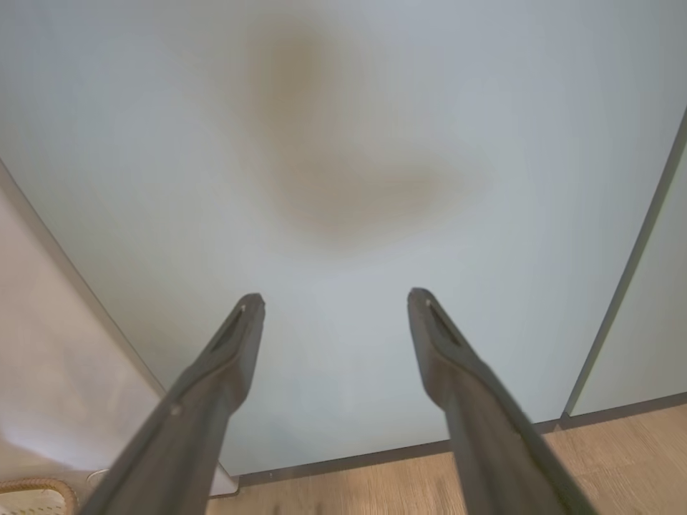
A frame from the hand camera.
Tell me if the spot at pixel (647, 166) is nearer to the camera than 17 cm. nope
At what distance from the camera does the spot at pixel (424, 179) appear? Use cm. around 22.1 cm
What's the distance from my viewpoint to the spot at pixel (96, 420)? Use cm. around 32.2 cm
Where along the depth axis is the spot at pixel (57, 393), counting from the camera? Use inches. around 11.6 in
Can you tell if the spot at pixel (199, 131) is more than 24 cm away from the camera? nope
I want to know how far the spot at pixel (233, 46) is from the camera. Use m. around 0.166 m
